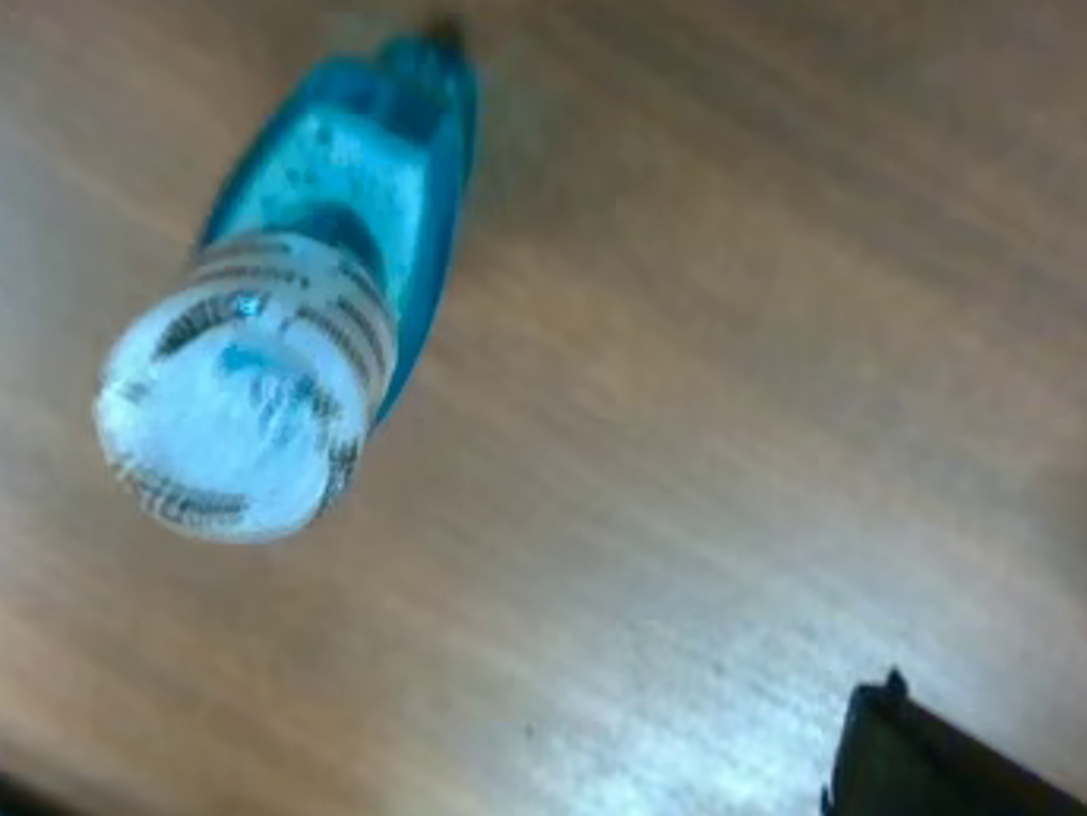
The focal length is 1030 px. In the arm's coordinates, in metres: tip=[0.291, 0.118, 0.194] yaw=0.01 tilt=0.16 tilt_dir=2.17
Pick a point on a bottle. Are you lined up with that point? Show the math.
Bottle: pixel (257, 368)
Going straight down, the gripper lands at: (479, 269)
Offset right in the picture ≈ -0.020 m
Offset up in the picture ≈ 0.026 m (measured in the arm's xy plane; from this camera angle, the point appears below the landing spot)
Picture right, in the arm's axes = (cos(yaw), sin(yaw)) = (cos(0.01), sin(0.01)) = (1.000, 0.010)
Picture up, in the arm's axes = (-sin(yaw), cos(yaw)) = (-0.010, 1.000)
Move = offset right × picture right + offset up × picture up = -0.020 × (1.000, 0.010) + 0.026 × (-0.010, 1.000) = (-0.020, 0.026) m
New position = tip + move = (0.291, 0.118) + (-0.020, 0.026) = (0.271, 0.144) m
Distance to move = √((-0.020)² + 0.026²) = 0.033 m
Lined up (within 0.02 m)? 0.033 ≥ 0.02, so no
